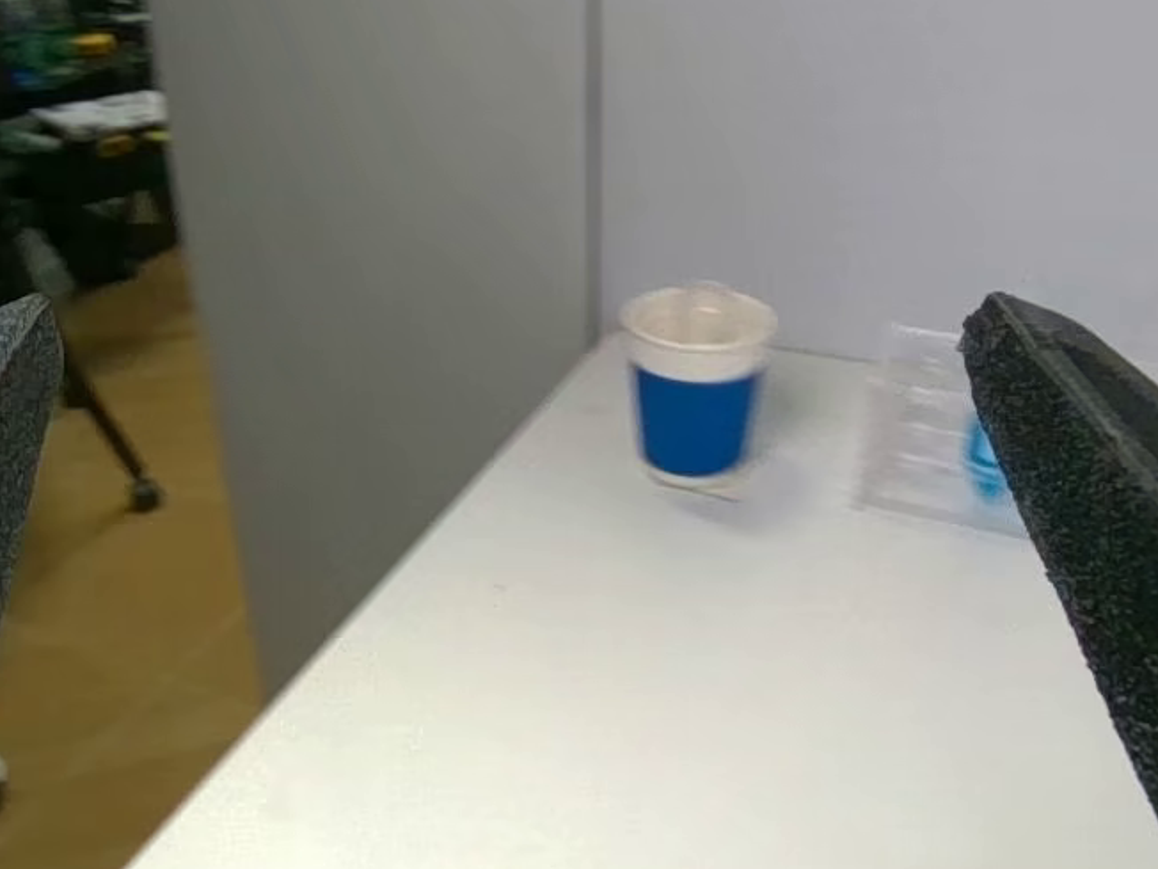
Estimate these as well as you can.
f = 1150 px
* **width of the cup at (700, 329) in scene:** 0.067 meters.
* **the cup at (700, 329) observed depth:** 0.637 meters.
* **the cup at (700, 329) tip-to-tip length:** 0.112 meters.
